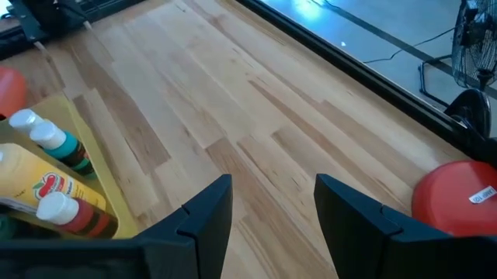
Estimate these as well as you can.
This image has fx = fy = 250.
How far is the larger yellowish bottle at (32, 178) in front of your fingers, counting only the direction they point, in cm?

About 10.6 cm

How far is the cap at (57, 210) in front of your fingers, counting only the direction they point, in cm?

About 9.7 cm

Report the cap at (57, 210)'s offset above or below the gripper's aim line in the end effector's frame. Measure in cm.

8.8 cm down

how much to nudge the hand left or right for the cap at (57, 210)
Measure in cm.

19.4 cm left

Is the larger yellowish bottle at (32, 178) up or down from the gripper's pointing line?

Down

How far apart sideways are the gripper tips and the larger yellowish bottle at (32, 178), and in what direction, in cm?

21.6 cm left

